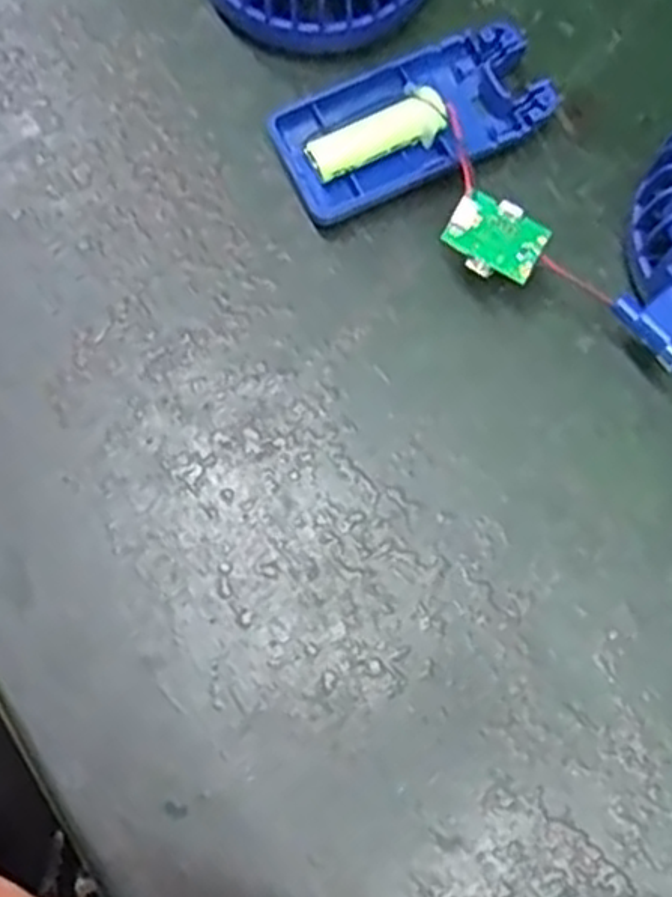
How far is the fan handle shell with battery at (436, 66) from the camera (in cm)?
34.9
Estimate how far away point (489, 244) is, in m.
0.316
